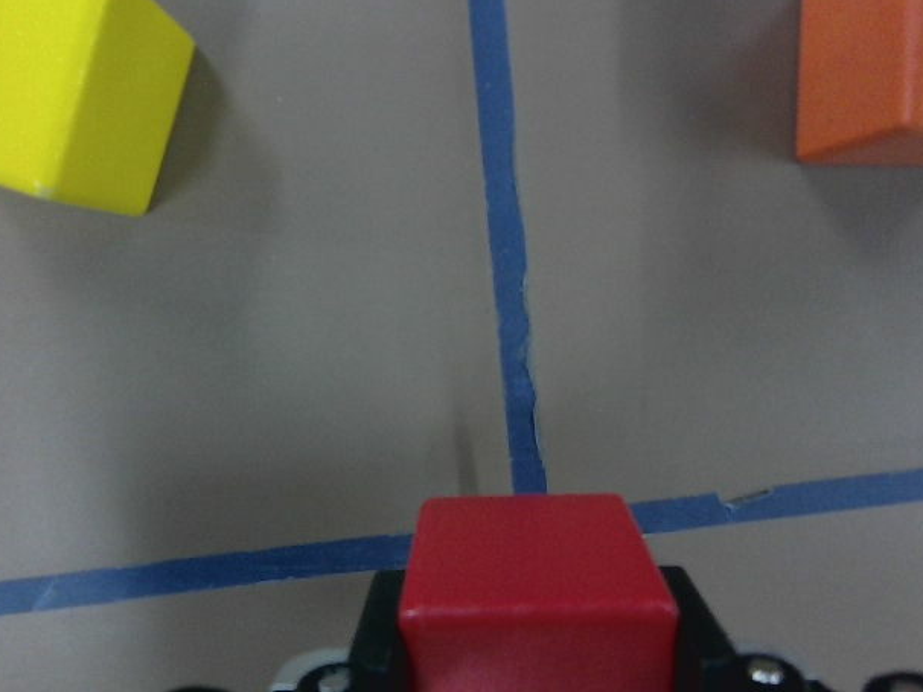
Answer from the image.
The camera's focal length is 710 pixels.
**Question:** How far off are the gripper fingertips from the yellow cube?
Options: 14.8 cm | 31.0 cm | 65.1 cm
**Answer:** 14.8 cm

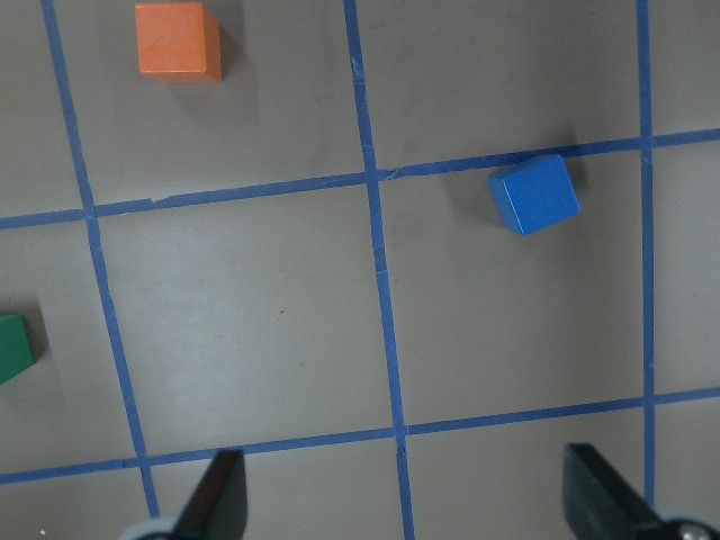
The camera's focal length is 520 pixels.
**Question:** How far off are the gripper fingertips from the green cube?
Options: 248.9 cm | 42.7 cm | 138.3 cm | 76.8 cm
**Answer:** 42.7 cm

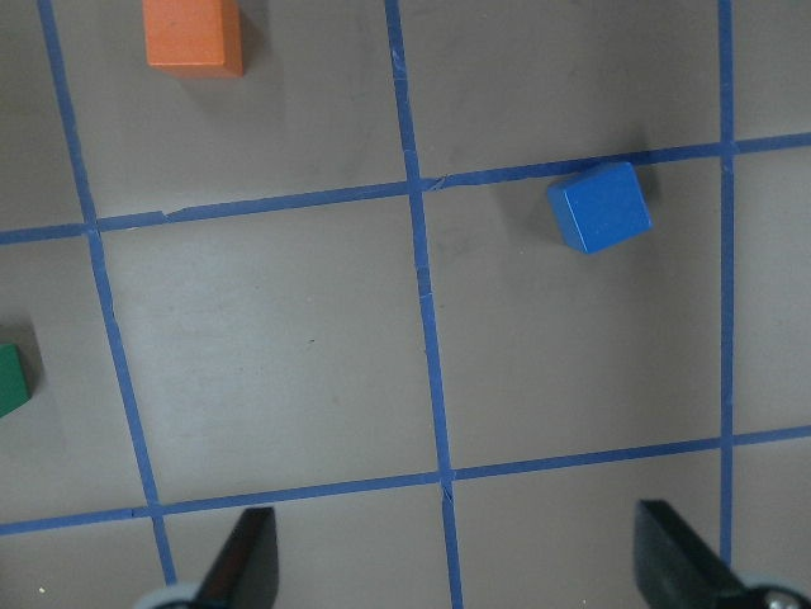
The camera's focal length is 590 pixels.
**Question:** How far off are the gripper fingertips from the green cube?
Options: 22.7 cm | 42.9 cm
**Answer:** 42.9 cm

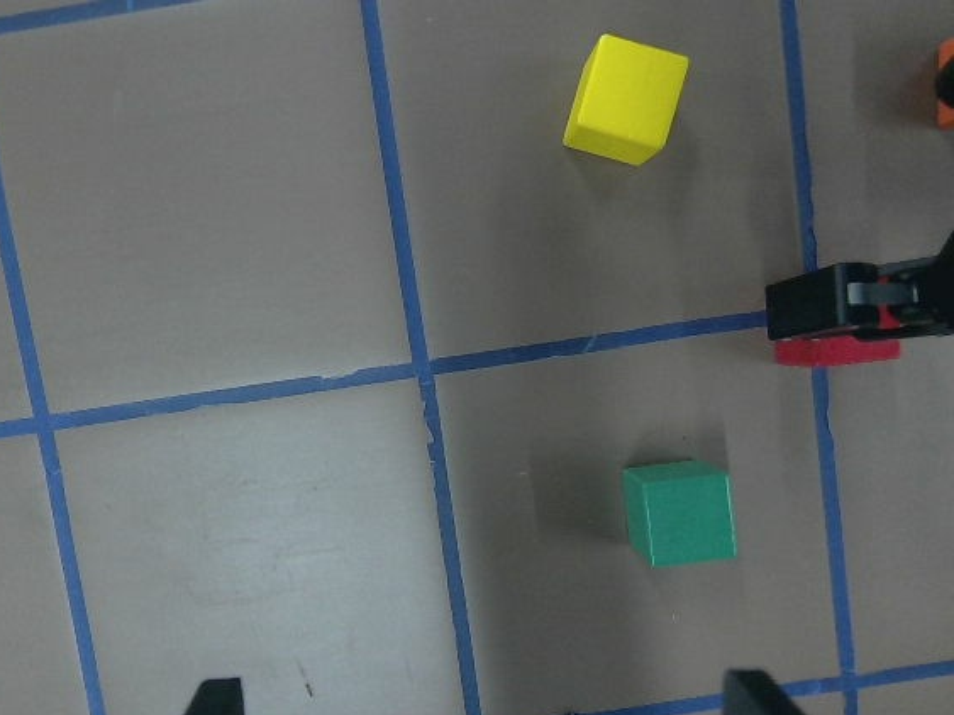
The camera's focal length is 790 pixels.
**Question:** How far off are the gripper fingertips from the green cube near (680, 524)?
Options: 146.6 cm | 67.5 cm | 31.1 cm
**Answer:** 31.1 cm

